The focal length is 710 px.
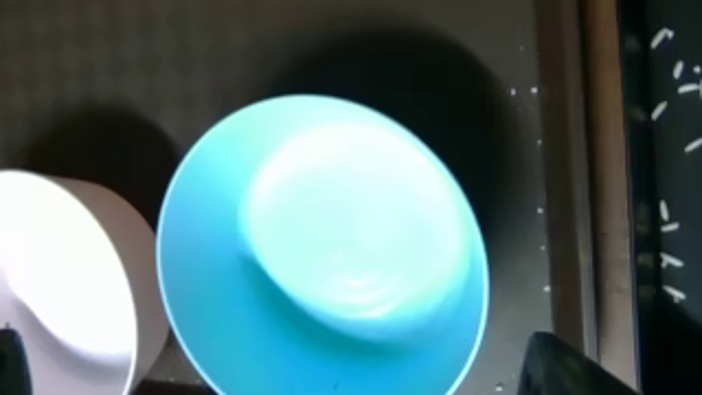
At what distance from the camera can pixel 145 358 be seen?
294mm

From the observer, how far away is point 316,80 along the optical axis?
0.28 metres

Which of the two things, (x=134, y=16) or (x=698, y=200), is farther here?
(x=134, y=16)

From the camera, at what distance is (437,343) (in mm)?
260

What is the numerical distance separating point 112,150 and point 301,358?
128mm

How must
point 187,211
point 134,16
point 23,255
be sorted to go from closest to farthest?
1. point 187,211
2. point 134,16
3. point 23,255

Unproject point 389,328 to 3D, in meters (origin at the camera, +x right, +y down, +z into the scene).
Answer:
(0.014, 0.049, 0.280)

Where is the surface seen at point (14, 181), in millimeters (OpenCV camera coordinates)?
(-148, -7, 298)

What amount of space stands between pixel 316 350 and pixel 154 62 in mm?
140

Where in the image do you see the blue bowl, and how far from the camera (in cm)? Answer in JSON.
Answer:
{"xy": [325, 268], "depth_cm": 28.5}

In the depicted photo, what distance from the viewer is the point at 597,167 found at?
0.26 m

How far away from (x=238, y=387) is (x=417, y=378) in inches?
2.54

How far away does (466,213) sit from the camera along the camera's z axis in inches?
9.19

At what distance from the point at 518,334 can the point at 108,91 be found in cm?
20.1

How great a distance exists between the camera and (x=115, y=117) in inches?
12.38

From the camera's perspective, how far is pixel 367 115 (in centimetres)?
23.3

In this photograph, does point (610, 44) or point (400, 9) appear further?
point (400, 9)

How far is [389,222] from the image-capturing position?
26.9 cm
